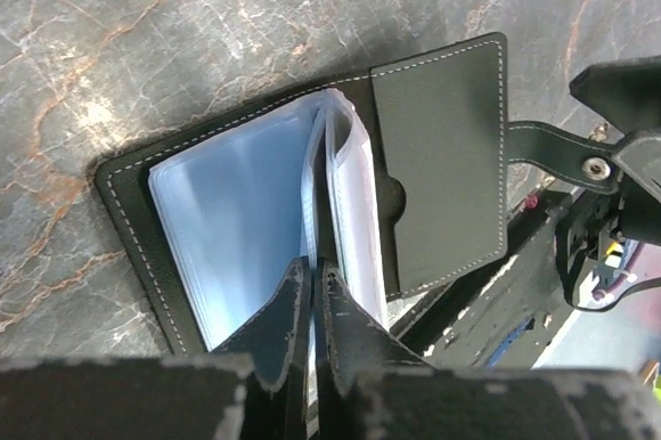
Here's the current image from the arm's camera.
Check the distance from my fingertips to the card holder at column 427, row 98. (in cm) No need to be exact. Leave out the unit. 8
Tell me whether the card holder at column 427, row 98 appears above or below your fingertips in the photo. above
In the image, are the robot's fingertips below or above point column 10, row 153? below
